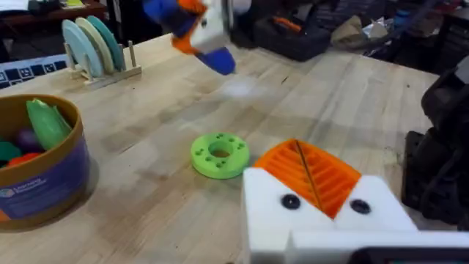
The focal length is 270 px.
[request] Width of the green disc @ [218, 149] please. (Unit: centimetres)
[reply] about 8.3 centimetres
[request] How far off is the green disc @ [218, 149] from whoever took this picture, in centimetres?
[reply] about 41.6 centimetres
